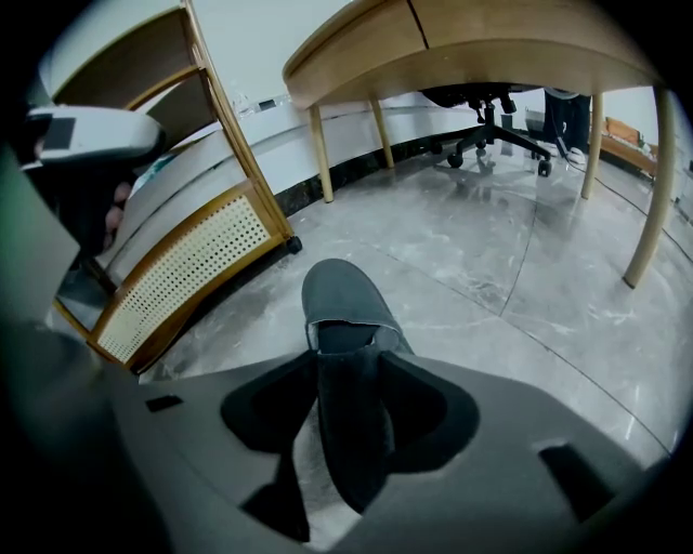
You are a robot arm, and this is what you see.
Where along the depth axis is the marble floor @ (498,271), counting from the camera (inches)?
About 7.4 inches.

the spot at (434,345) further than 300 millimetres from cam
No.

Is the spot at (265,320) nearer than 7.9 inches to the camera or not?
No.

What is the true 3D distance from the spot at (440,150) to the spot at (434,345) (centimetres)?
About 111.4 centimetres.

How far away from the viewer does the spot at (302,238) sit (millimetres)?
About 430 millimetres.

